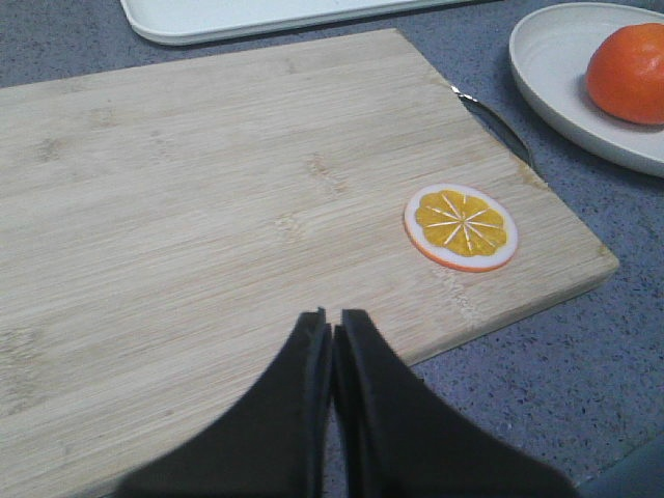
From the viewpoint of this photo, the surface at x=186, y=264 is 23.7 cm away.
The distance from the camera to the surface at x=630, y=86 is 34.1 cm.
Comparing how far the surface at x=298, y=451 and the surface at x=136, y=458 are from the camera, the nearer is the surface at x=298, y=451.
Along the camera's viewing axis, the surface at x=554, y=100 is 37.9 cm out.
